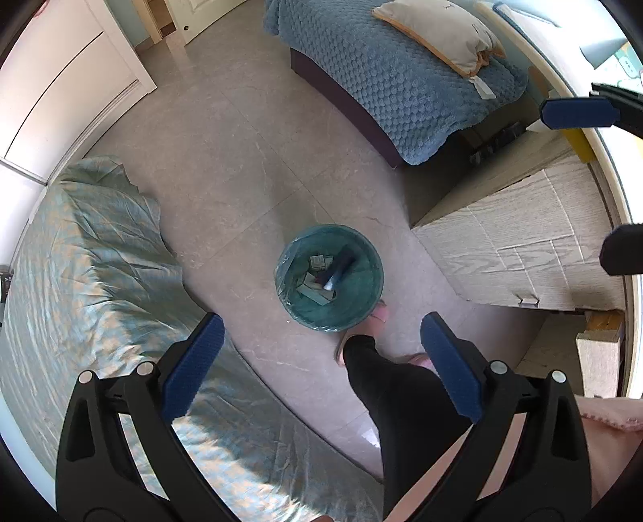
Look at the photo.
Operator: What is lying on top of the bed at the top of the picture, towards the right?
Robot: A pale pillow with orange-brown trim
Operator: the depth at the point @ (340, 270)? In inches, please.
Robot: 28.1 in
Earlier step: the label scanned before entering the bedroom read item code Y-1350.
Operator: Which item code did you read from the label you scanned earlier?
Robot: Y-1350
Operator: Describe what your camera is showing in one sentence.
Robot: A wide-angle view looks down at a bedroom with a grey tiled floor, where a round teal bin holding some small items stands near a person's foot, with beds and a light wood cabinet around it.
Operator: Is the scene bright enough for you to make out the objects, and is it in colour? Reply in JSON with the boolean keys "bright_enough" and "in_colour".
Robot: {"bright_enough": true, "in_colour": true}
